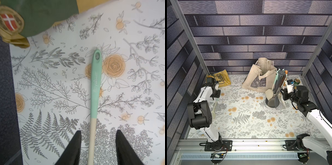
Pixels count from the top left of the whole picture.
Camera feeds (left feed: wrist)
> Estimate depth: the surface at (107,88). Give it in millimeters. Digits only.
169
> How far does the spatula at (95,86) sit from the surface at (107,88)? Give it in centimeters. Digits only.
2.4
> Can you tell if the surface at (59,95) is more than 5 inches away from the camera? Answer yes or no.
yes
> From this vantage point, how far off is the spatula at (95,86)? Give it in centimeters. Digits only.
16.5
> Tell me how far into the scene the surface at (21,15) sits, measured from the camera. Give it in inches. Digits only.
4.8
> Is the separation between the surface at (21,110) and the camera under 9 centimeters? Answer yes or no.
no
